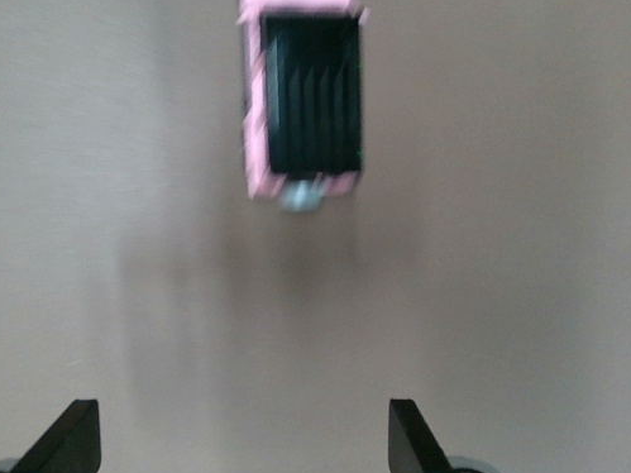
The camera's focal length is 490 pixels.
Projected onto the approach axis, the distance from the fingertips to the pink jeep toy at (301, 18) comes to 3.7 centimetres.
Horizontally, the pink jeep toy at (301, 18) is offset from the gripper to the right.
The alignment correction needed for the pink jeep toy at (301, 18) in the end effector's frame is 2.0 centimetres right and 13.9 centimetres up.
